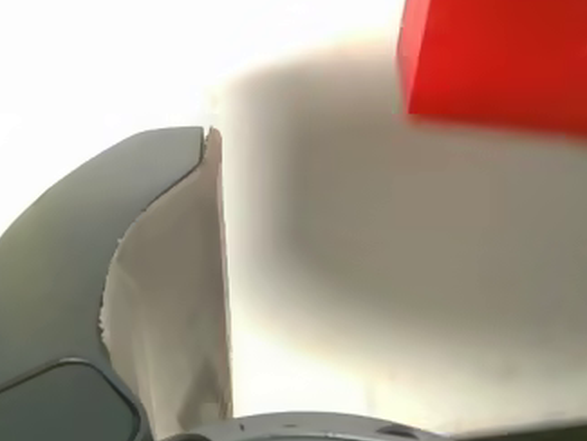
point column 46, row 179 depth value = 8.0 in
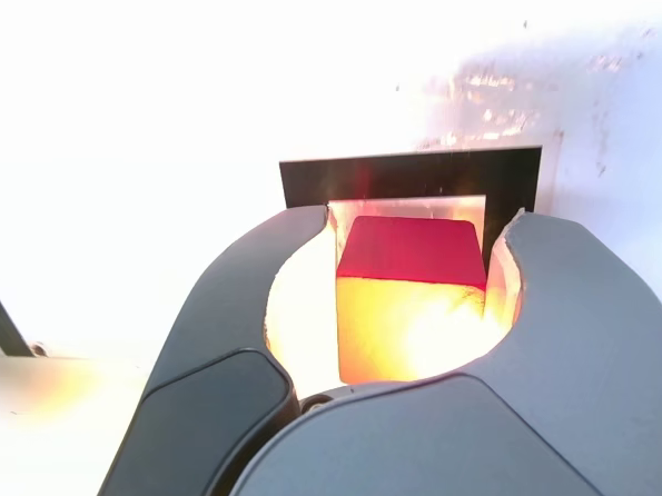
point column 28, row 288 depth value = 9.0 in
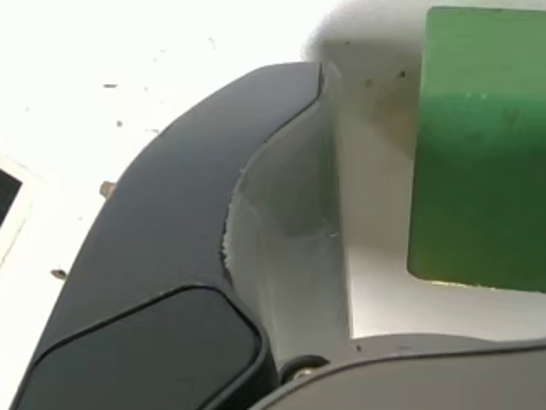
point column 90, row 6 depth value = 6.0 in
